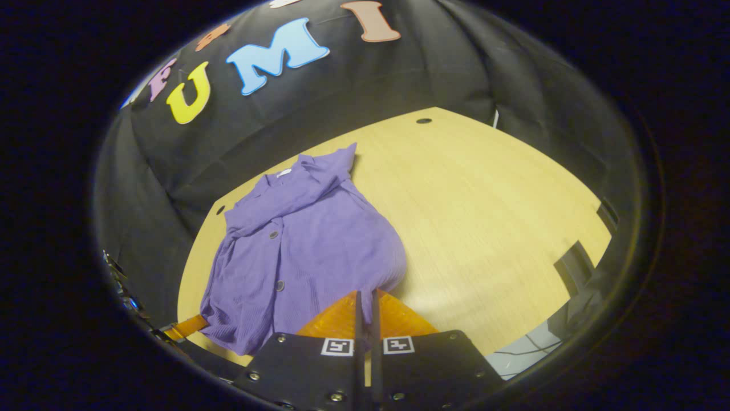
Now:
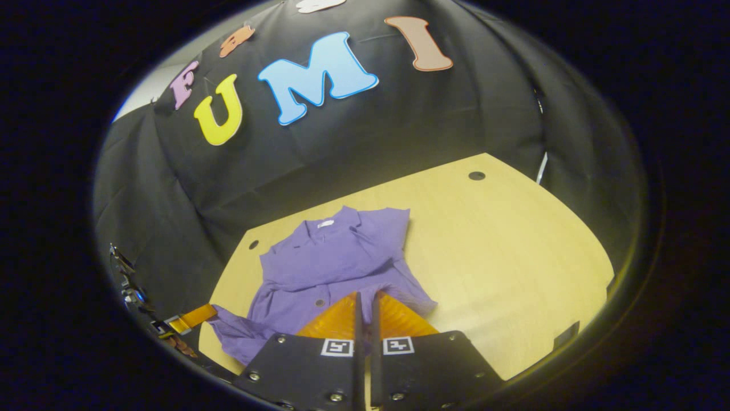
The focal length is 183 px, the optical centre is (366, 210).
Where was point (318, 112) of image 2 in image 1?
[276, 81]
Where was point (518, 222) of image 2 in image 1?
[464, 148]
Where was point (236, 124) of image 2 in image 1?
[204, 101]
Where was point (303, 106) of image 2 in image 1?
[264, 77]
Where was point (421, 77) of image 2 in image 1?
[369, 47]
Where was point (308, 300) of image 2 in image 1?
[264, 236]
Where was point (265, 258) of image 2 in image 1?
[229, 213]
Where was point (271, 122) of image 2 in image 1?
[234, 94]
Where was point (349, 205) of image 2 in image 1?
[305, 153]
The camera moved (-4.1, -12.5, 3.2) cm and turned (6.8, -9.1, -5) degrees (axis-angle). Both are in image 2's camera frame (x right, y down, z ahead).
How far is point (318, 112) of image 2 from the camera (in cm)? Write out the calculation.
Same point in image 1: (276, 81)
Lens distortion: too large to triangulate
Depth by eye ≈ 47.7 cm
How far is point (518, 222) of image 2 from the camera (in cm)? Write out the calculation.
Same point in image 1: (464, 148)
Lens distortion: too large to triangulate
Depth by eye ≈ 29.1 cm
